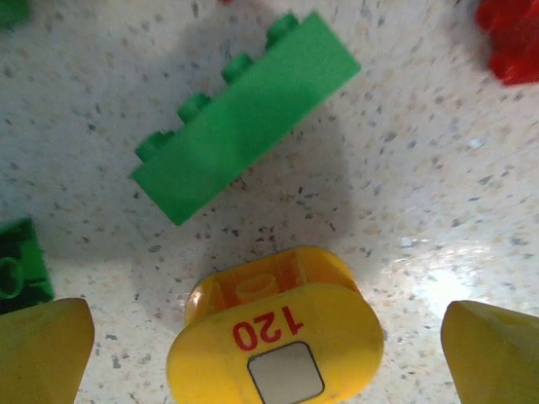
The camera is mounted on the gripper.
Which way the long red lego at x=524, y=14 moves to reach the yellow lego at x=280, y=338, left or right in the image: left.
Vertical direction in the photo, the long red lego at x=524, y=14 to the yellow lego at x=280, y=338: down.
